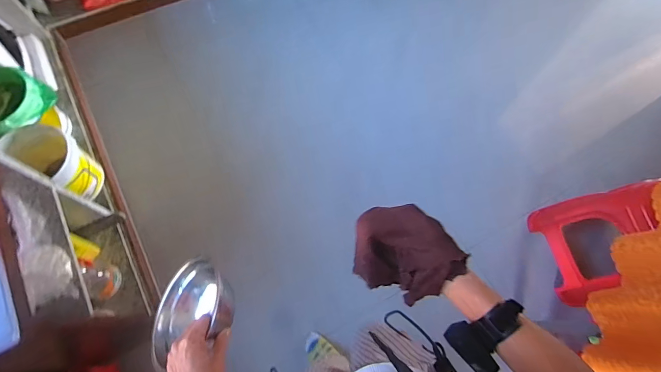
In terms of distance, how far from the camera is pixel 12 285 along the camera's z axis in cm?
59.2

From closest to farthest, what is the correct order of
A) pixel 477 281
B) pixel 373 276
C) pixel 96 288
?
pixel 477 281, pixel 373 276, pixel 96 288

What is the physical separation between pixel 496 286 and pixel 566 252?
0.997ft

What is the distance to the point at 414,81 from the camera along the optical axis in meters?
2.260

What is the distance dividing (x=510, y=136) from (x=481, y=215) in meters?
0.525

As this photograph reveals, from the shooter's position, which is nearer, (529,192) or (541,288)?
(541,288)

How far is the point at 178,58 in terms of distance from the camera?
6.693ft

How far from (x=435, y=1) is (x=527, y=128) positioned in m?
0.926

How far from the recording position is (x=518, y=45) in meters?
1.947

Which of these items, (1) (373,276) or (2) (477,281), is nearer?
(2) (477,281)

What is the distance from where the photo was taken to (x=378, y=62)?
7.463ft

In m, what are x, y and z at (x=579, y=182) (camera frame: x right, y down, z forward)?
(1.248, -0.019, 1.751)

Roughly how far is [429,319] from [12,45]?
77.74 inches

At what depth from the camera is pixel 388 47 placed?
2216 mm

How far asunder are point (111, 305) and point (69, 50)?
4.051ft

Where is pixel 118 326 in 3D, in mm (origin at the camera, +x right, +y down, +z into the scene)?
(-726, 483, 1200)

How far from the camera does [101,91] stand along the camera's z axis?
5.266ft

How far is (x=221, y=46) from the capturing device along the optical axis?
212.1cm

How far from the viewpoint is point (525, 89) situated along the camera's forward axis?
1.968 metres

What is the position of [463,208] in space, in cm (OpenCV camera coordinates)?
(88.9, 14.8, 233.7)

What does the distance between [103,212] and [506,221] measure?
2071 mm

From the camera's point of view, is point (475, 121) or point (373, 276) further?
point (475, 121)

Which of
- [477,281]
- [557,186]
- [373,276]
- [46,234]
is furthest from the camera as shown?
[557,186]
